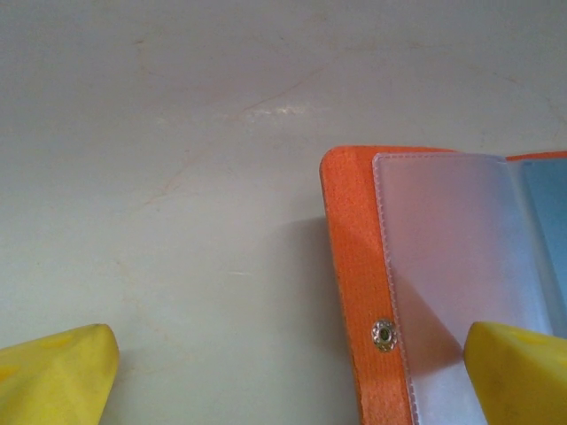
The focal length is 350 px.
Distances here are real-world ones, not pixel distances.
The Euclidean distance from point (391, 359) to point (123, 81) measures 12.3 cm.
The straight-line distance between point (60, 372) and point (286, 21) is 13.5 cm.
The camera sees point (391, 359) at a depth of 9.0 cm.
When point (60, 372) and point (124, 38) are compared by camera distance, the farther is point (124, 38).
Point (159, 204) has a depth from the camera of 11.5 cm.
